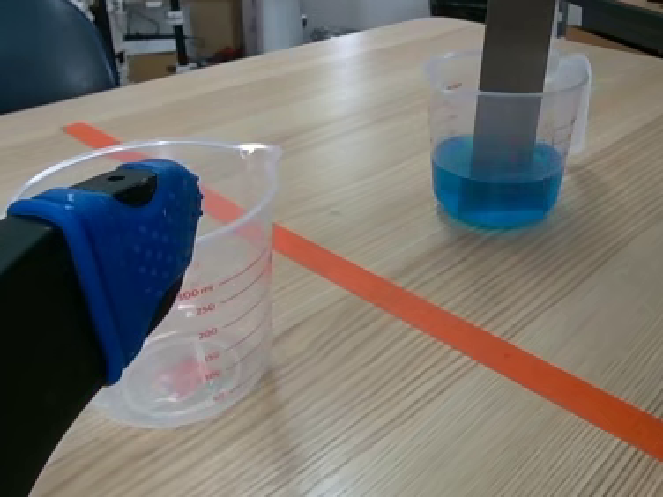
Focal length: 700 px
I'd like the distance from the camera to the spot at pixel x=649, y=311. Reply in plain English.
Maybe 0.326 m.

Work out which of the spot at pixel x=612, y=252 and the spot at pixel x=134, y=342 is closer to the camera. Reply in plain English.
The spot at pixel x=134, y=342 is the nearer one.

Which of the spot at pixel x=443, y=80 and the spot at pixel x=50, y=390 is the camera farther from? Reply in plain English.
The spot at pixel x=443, y=80 lies farther out.

